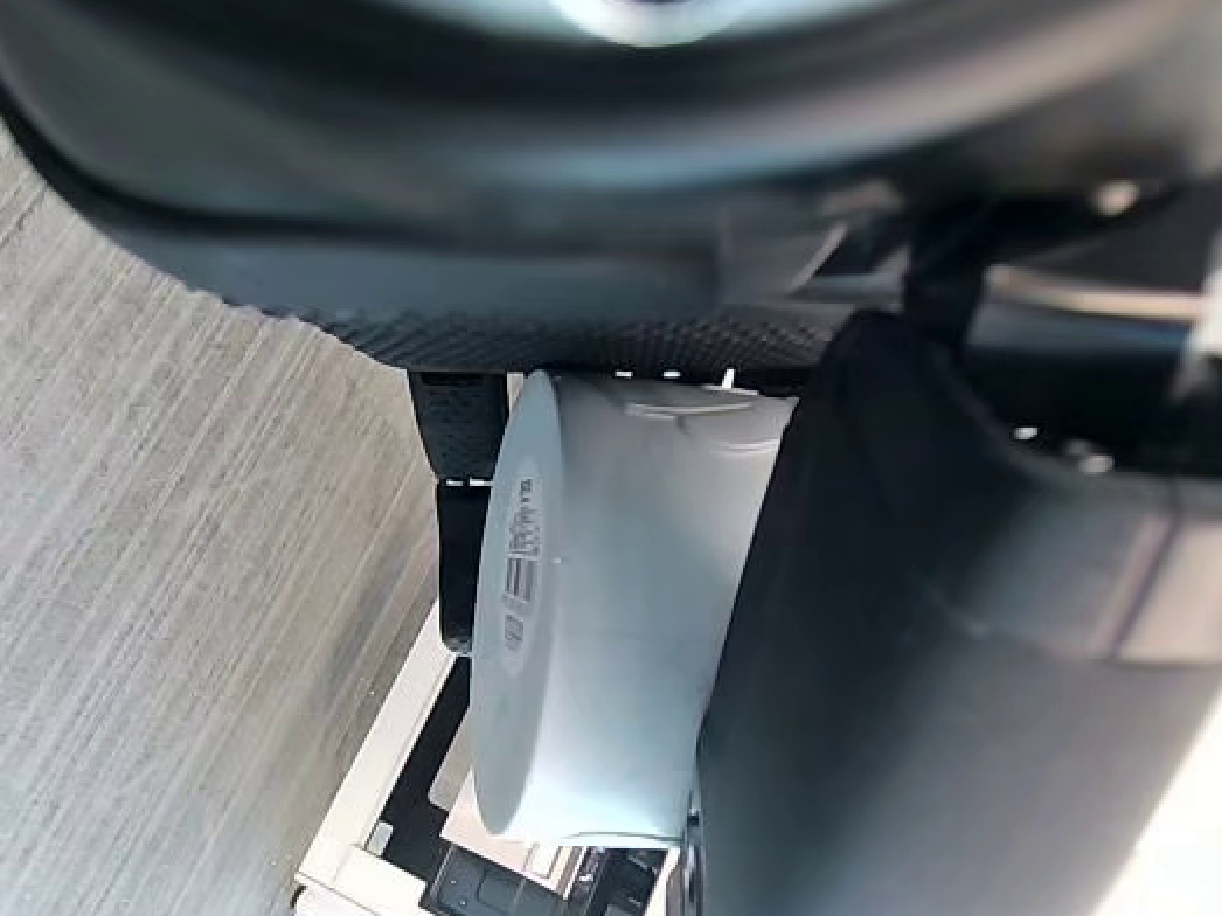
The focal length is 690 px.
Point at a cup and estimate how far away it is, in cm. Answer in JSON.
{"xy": [599, 636], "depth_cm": 8.0}
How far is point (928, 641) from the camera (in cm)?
4.5
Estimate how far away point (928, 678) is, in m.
0.046
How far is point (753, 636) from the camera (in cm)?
6.5
